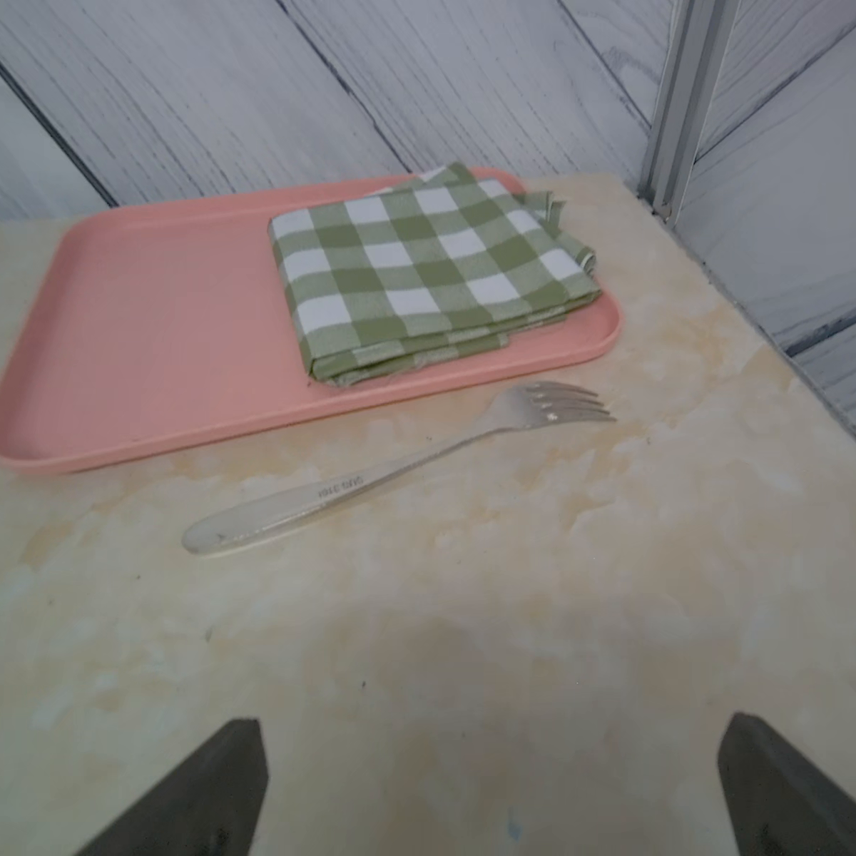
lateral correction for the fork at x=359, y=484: left by 0.060 m
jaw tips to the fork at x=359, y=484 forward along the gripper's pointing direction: 0.113 m
